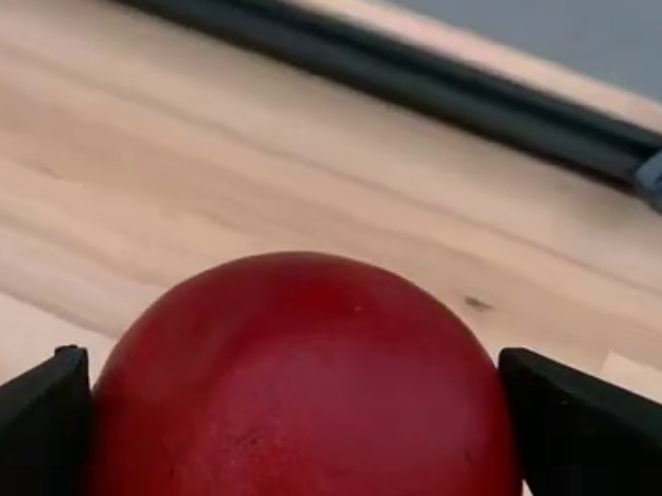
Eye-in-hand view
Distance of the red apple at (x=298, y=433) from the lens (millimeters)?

78 mm

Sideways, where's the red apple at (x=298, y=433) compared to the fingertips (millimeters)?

left: 3 mm

